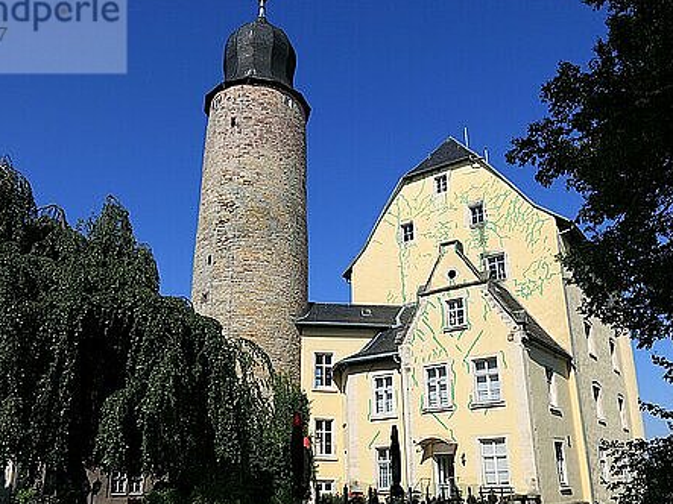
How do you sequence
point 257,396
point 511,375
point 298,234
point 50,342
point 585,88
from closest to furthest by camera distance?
point 585,88, point 50,342, point 257,396, point 511,375, point 298,234

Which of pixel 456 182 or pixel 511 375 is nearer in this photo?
pixel 511 375

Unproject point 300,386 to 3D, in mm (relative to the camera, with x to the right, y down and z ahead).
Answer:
(-1494, 5529, 25954)

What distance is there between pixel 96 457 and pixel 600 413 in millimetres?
20611

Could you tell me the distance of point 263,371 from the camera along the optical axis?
87.2 feet

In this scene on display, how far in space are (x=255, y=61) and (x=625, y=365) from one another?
76.4 ft

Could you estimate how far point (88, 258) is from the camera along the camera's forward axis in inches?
545

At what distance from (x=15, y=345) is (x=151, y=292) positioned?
9.49 feet

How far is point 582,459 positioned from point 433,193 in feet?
42.5

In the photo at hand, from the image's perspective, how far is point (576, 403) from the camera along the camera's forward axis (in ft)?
76.9

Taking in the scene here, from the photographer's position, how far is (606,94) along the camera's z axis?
722 centimetres

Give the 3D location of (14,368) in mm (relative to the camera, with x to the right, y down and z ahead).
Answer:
(-5631, 2035, 11190)

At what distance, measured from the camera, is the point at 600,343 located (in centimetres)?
2757

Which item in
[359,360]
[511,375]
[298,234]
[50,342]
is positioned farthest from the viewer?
[298,234]

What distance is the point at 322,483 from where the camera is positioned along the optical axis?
24398mm

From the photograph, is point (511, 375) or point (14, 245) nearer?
point (14, 245)

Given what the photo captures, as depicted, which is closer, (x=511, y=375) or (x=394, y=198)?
(x=511, y=375)

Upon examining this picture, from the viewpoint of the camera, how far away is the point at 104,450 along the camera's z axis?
11.3 meters

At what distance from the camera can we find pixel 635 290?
27.1 feet

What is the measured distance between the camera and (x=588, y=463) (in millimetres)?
22899

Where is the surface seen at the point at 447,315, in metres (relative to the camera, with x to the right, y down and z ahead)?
(4.04, 2.29, 22.85)

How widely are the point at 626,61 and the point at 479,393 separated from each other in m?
15.7

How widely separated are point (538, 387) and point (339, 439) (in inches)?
333
